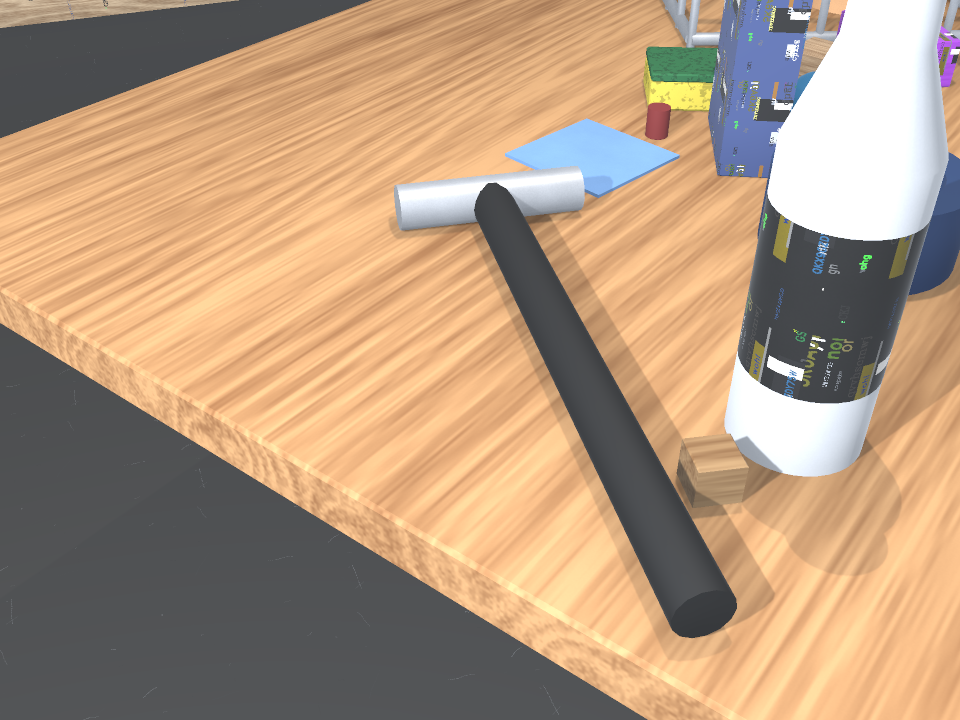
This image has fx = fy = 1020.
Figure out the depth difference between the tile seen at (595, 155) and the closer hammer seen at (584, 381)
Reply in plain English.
Along the optical axis, the tile seen at (595, 155) lies beyond the hammer seen at (584, 381) by 23.1 cm.
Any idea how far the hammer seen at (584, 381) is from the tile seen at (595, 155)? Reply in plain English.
The tile seen at (595, 155) lies at a distance from the hammer seen at (584, 381) of about 27.5 cm.
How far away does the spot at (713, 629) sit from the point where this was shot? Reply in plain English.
The camera sees the spot at (713, 629) at a depth of 36.3 cm.
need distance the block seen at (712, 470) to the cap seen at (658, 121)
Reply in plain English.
Going straight from the block seen at (712, 470) to the cap seen at (658, 121) covers 35.5 cm.
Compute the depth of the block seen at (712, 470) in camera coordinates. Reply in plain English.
Looking through the camera, the block seen at (712, 470) is about 40.5 cm away.
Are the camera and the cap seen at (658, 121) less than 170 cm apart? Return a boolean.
true
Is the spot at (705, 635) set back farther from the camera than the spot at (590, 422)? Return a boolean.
false
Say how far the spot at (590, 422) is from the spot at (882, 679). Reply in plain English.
Between the spot at (590, 422) and the spot at (882, 679), the distance is 14.7 cm.
